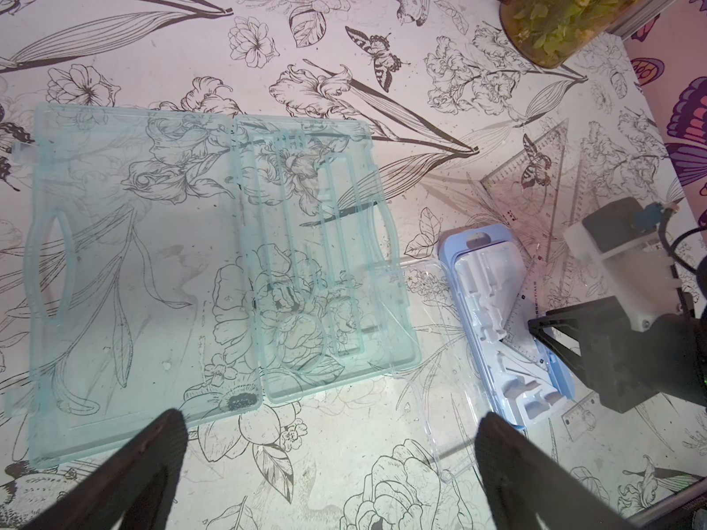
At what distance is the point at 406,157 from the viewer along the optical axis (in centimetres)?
36.3

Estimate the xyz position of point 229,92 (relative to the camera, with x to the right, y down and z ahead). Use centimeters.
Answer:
(-13.1, -16.9, 30.0)

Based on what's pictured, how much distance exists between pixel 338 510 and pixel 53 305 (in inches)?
10.57

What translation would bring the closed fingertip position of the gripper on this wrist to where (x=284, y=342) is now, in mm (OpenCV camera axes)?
(-55, 16, 165)

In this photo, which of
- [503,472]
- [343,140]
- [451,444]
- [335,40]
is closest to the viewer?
[503,472]

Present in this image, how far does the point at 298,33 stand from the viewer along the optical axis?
35.0 cm

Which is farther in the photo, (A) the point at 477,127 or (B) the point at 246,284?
(A) the point at 477,127

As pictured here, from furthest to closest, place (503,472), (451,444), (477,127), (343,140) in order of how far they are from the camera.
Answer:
(477,127), (343,140), (451,444), (503,472)

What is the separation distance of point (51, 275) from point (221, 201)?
0.14 meters

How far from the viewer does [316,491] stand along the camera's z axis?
0.24 m

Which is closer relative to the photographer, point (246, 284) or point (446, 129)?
point (246, 284)

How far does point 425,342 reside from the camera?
0.31 m

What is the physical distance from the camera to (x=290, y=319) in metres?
0.27

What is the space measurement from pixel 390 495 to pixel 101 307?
280 mm

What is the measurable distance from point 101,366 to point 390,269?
0.26 meters

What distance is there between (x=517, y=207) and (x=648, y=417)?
28.8 centimetres

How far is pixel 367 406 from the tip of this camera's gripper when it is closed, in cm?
19.3

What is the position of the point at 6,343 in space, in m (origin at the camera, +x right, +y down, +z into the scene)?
(-0.245, 0.052, 0.193)

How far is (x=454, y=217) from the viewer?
365 mm

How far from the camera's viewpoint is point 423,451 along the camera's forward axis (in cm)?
28.4

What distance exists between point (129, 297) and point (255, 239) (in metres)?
0.11

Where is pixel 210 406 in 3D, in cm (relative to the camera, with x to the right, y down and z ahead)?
(-11.3, 10.5, 23.0)

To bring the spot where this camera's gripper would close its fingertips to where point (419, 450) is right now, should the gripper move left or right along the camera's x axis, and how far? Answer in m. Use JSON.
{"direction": "right", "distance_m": 0.067}

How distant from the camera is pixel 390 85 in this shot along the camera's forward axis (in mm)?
382

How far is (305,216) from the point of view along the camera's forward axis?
29.6 centimetres

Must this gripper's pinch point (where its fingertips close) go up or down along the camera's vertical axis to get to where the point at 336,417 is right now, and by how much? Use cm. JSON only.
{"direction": "down", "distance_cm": 7.6}
